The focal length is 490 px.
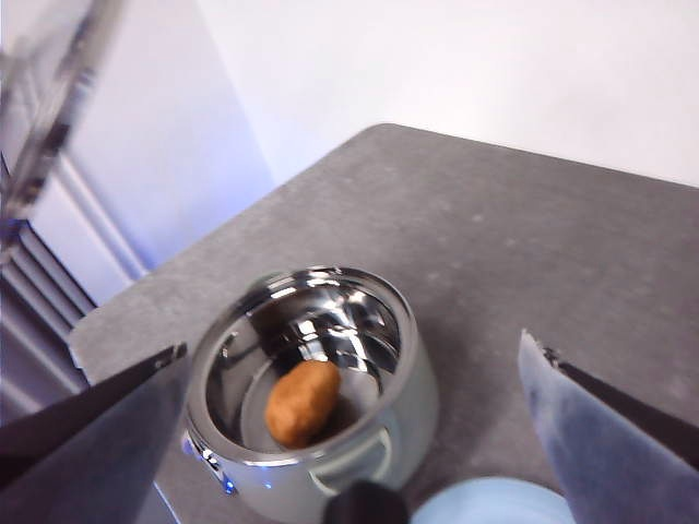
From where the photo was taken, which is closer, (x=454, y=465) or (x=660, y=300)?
(x=454, y=465)

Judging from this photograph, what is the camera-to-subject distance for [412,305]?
0.670m

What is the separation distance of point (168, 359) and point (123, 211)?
4.971 ft

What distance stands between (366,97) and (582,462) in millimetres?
1094

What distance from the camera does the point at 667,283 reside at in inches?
23.25

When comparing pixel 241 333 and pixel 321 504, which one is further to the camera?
pixel 241 333

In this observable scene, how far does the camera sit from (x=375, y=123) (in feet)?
3.752

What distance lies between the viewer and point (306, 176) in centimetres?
101.4

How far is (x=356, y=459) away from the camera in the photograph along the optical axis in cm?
40.9

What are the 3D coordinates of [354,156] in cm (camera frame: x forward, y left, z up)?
(102.5, 0.8, 21.7)

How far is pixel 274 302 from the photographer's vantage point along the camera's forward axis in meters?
0.570

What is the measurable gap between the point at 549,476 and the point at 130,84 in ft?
4.453

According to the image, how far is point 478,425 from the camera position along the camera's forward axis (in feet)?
1.703

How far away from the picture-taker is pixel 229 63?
1.470 meters

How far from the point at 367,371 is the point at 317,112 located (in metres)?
0.886

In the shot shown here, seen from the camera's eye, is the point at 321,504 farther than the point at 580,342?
No

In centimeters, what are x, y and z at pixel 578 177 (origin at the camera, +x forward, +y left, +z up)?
(78.7, -35.0, 13.3)

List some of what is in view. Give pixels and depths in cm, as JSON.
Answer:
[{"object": "potato", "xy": [303, 403], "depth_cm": 47.9}]
